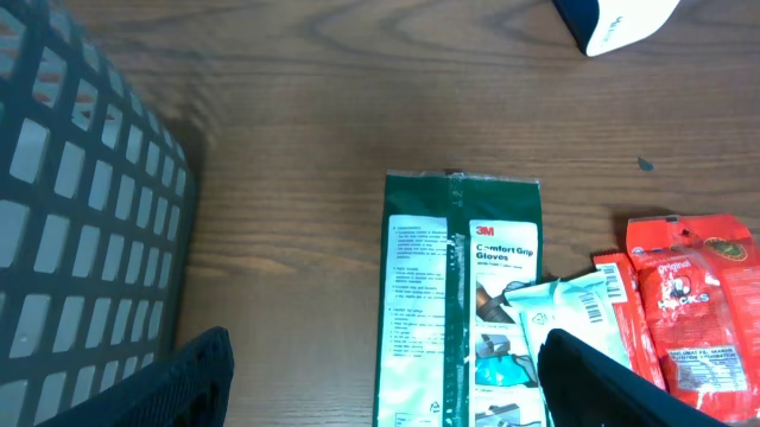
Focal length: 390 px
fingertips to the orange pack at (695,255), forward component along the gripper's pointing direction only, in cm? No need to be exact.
19cm.
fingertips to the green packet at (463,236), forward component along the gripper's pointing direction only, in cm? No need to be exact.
22cm.
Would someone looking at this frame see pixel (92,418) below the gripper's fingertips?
Yes.
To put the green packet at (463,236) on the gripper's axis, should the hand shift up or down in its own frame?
Down.
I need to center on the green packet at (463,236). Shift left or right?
Right.
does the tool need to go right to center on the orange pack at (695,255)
Yes.
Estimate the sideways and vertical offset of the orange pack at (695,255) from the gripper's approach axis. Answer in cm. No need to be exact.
25cm right, then 9cm down.
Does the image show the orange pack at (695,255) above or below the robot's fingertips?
Above.
